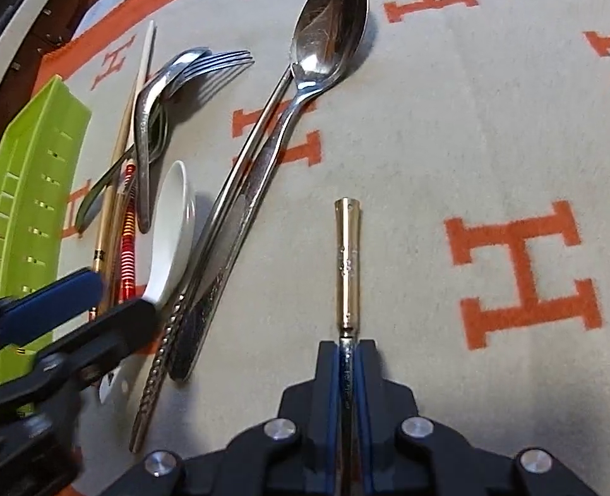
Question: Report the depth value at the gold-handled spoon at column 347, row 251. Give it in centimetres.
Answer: 13.5 centimetres

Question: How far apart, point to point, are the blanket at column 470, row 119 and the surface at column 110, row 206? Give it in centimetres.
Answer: 20.1 centimetres

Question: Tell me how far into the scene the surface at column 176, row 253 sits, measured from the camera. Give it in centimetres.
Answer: 15.2 centimetres

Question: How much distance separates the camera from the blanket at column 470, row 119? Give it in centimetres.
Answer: 13.1 centimetres

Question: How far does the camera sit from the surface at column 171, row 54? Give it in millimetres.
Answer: 241 millimetres

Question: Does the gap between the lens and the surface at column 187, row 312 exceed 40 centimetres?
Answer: No

